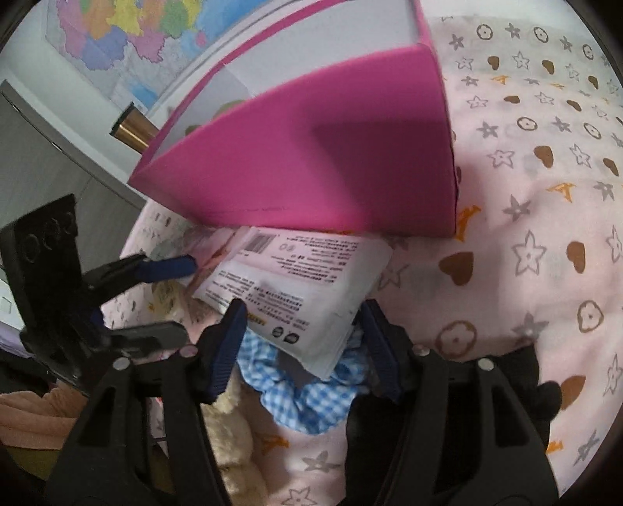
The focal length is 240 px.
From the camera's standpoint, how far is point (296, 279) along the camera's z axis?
128 mm

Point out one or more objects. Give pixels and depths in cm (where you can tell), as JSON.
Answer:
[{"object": "box", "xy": [331, 164], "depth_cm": 9.3}, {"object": "blue gingham scrunchie", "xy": [311, 397], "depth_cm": 9.7}, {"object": "pink star-patterned bedspread", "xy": [526, 194]}]

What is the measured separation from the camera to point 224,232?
0.22 meters

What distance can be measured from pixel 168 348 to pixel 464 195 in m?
0.19

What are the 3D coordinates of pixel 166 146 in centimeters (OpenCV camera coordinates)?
(-16.8, -12.1, 24.3)

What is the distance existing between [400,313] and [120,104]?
875mm

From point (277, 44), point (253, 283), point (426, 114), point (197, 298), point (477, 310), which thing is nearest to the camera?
point (426, 114)

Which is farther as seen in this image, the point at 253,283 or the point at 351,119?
the point at 253,283

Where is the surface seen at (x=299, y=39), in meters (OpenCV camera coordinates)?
(-0.003, -0.259, 0.219)

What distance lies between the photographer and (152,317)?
0.806ft

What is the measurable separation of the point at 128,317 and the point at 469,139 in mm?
470

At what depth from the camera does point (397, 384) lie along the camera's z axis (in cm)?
6.1

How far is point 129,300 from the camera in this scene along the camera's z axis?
31.4 centimetres

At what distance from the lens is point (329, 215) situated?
5.57 inches

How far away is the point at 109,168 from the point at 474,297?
5.389 ft

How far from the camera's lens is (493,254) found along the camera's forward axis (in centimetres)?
9.1

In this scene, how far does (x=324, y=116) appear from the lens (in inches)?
2.73

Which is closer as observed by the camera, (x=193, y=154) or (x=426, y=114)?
(x=426, y=114)
